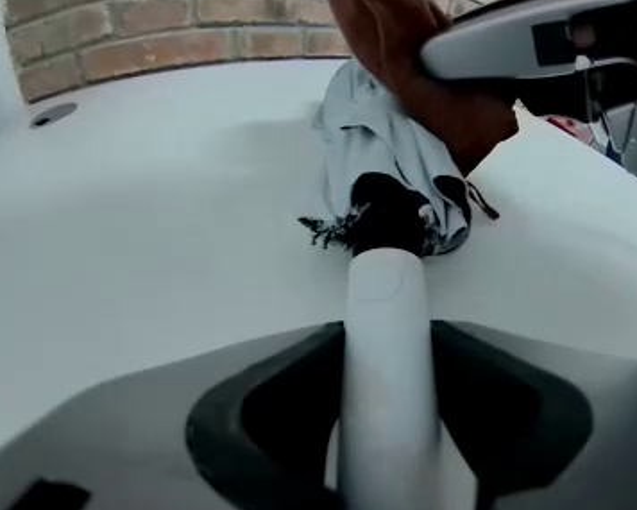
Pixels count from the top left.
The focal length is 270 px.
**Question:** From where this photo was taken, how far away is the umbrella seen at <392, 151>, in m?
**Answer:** Roughly 0.119 m from the viewpoint.

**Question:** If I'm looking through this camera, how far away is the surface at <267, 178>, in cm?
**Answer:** 19.8 cm.

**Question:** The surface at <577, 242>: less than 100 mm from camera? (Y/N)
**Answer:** N.

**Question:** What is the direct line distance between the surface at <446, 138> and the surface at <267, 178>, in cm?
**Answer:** I get 13.0 cm.

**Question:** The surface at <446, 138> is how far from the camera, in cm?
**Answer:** 12.0 cm from the camera.

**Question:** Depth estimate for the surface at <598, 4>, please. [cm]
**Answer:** I'd say 3.6 cm.

